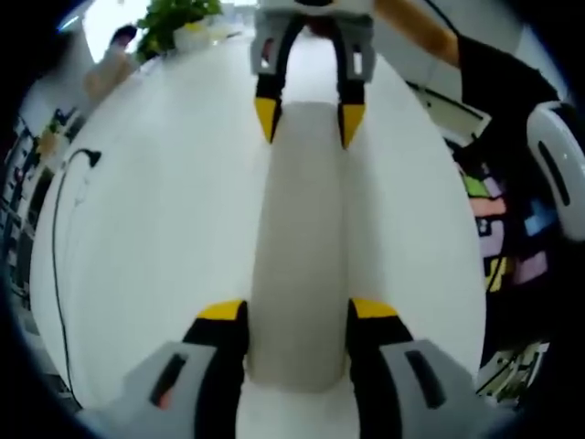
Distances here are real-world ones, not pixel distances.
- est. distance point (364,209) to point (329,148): 0.055 meters.
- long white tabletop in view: Yes.
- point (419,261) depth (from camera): 0.126 meters.
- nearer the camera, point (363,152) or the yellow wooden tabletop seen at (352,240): Can't see any yellow wooden tabletop.
